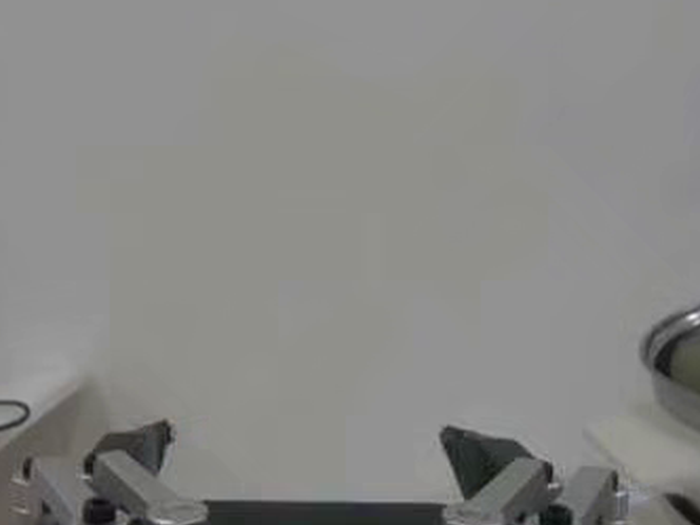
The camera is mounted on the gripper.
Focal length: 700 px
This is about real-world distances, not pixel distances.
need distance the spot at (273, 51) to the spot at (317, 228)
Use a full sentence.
The distance separating the spot at (273, 51) and the spot at (317, 228) is roughly 7.2 inches.
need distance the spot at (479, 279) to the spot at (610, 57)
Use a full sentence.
From the spot at (479, 279) to the spot at (610, 57) it is 9.4 inches.
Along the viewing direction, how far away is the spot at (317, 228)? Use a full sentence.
Looking through the camera, the spot at (317, 228) is about 27.7 inches away.
